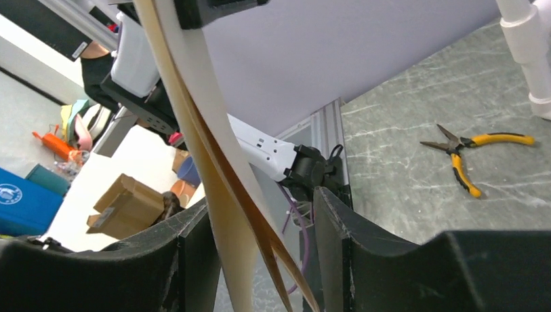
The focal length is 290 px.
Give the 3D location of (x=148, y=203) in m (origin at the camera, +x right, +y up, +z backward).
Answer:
(-0.624, -0.232, -1.464)

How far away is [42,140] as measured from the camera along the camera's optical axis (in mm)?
2660

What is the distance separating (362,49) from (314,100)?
0.184 meters

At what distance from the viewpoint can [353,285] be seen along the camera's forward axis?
66 millimetres

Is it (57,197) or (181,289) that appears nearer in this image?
(181,289)

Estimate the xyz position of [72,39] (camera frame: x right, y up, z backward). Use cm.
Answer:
(-54.3, 31.0, -79.2)

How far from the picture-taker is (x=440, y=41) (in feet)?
2.096

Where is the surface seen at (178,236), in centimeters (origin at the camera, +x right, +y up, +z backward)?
(-2.8, -2.3, -8.5)

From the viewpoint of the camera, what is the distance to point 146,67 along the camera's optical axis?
37.3 cm

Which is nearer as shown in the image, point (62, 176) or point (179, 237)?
point (179, 237)

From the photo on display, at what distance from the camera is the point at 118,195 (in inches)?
55.44

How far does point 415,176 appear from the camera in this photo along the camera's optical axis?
513mm

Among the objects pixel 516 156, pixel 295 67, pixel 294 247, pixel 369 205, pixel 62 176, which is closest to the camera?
pixel 516 156

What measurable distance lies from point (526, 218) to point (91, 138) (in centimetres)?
311.9

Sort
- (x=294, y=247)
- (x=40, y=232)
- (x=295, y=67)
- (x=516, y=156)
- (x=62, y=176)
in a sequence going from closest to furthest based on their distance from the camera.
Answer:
(x=516, y=156) < (x=294, y=247) < (x=295, y=67) < (x=40, y=232) < (x=62, y=176)

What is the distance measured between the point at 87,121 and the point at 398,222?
305.2 cm

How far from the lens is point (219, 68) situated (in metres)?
0.733

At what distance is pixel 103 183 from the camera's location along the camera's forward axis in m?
2.412

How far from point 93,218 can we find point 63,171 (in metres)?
1.502

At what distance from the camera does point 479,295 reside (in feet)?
0.097

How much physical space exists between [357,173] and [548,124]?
0.311 meters

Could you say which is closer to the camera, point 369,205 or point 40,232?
point 369,205

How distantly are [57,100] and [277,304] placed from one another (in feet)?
11.105
